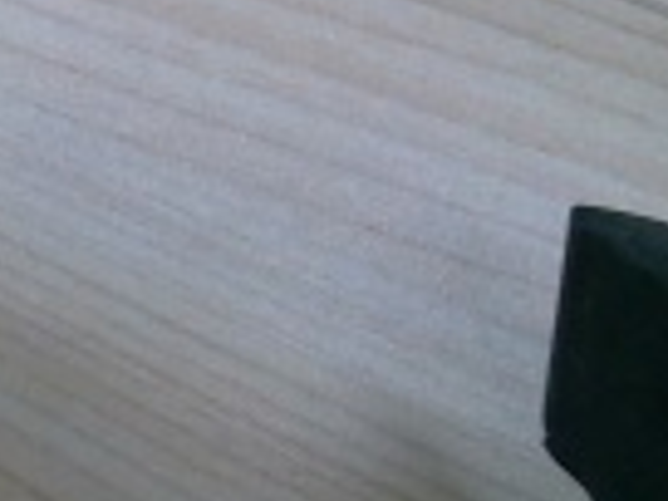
whats closer to the camera the surface at column 655, row 76 or the surface at column 81, row 361 In the comparison between the surface at column 655, row 76 and the surface at column 81, row 361, the closer to the camera is the surface at column 81, row 361.
farther from camera: the surface at column 390, row 2 or the surface at column 523, row 473? When the surface at column 390, row 2 and the surface at column 523, row 473 are compared by camera distance, the farther is the surface at column 390, row 2.
Tell me how far into the scene the surface at column 282, row 297 sits, measured from the camera. From where the picture was taken, the surface at column 282, row 297 is about 5.0 in away.
What's the camera depth reading for the surface at column 238, row 179? The surface at column 238, row 179 lies at roughly 5.2 in from the camera.
The surface at column 655, row 76 to the surface at column 81, row 361, how far? The surface at column 655, row 76 and the surface at column 81, row 361 sit about 3.3 in from each other.
Find the distance between the surface at column 626, row 184 and the camera. From the lens, the surface at column 626, row 184 is about 5.6 in away.
I need the actual distance from the surface at column 523, row 473 to the surface at column 282, row 297, not the on-screen one. The distance of the surface at column 523, row 473 from the surface at column 282, row 297 is about 1.3 in.
